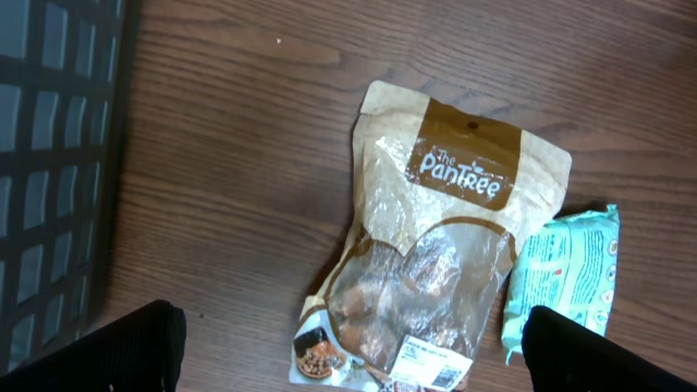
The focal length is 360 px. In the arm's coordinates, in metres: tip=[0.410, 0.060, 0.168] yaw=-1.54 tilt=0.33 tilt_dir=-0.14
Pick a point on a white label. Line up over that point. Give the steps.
White label: at (429, 366)
Where the gripper would land: (334, 211)
Error right in the picture: about 0.067 m
Error up in the picture: about -0.106 m
Picture right, in the arm's axes = (cos(yaw), sin(yaw)) = (cos(-1.54), sin(-1.54)) = (0.031, -1.000)
Picture up, in the arm's axes = (-sin(yaw), cos(yaw)) = (1.000, 0.031)
Move = error right * picture right + error up * picture up = 0.067 * (0.031, -1.000) + (-0.106) * (1.000, 0.031) = (-0.104, -0.070) m
New position = tip + move = (0.410, 0.060) + (-0.104, -0.070) = (0.306, -0.010) m
Distance to move = sqrt((-0.104)^2 + (-0.070)^2) = 0.125 m
Lined up before the move (within 0.02 m)? 0.125 >= 0.02, so no
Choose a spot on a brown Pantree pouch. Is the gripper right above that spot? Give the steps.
Brown Pantree pouch: at (461, 179)
Where the gripper would land: (334, 211)
Error right in the picture: about 0.083 m
Error up in the picture: about 0.027 m
Picture right, in the arm's axes = (cos(yaw), sin(yaw)) = (cos(-1.54), sin(-1.54)) = (0.031, -1.000)
Picture up, in the arm's axes = (-sin(yaw), cos(yaw)) = (1.000, 0.031)
Move = error right * picture right + error up * picture up = 0.083 * (0.031, -1.000) + 0.027 * (1.000, 0.031) = (0.030, -0.082) m
New position = tip + move = (0.410, 0.060) + (0.030, -0.082) = (0.440, -0.022) m
Distance to move = sqrt(0.030^2 + (-0.082)^2) = 0.087 m
Lined up (within 0.02 m)? 0.087 >= 0.02, so no
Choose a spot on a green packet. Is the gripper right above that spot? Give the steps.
Green packet: at (564, 268)
Where the gripper would land: (334, 211)
Error right in the picture: about 0.166 m
Error up in the picture: about -0.038 m
Picture right, in the arm's axes = (cos(yaw), sin(yaw)) = (cos(-1.54), sin(-1.54)) = (0.031, -1.000)
Picture up, in the arm's axes = (-sin(yaw), cos(yaw)) = (1.000, 0.031)
Move = error right * picture right + error up * picture up = 0.166 * (0.031, -1.000) + (-0.038) * (1.000, 0.031) = (-0.033, -0.167) m
New position = tip + move = (0.410, 0.060) + (-0.033, -0.167) = (0.377, -0.107) m
Distance to move = sqrt((-0.033)^2 + (-0.167)^2) = 0.170 m
Lined up (within 0.02 m)? 0.170 >= 0.02, so no
